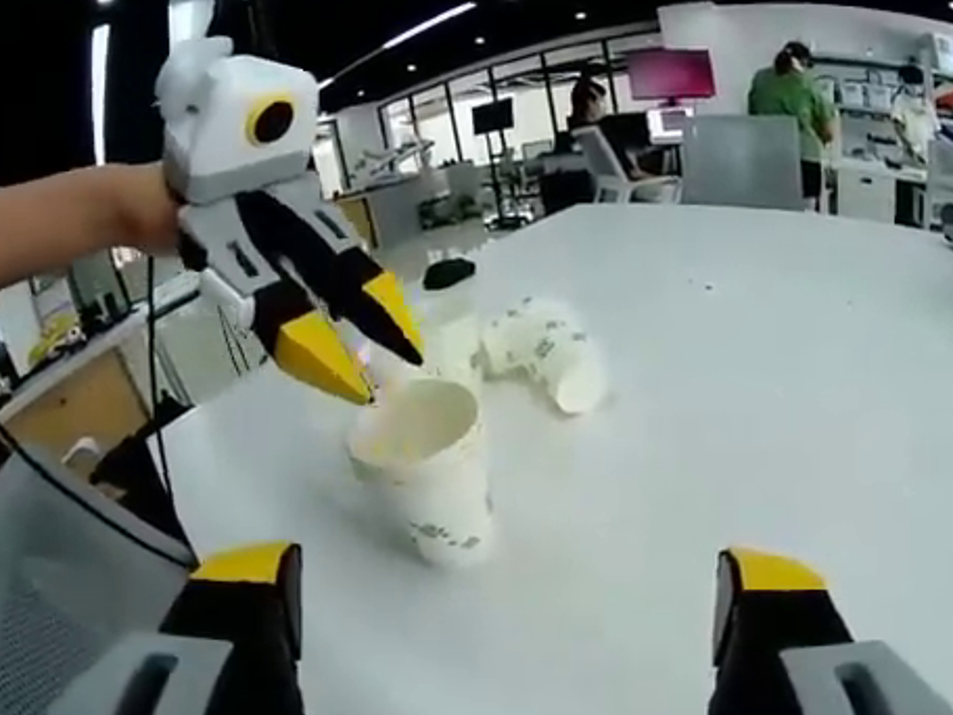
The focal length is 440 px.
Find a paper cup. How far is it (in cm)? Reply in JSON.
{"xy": [416, 446], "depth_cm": 24.9}
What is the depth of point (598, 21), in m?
4.248
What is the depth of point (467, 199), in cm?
534.1
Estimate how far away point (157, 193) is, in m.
0.175
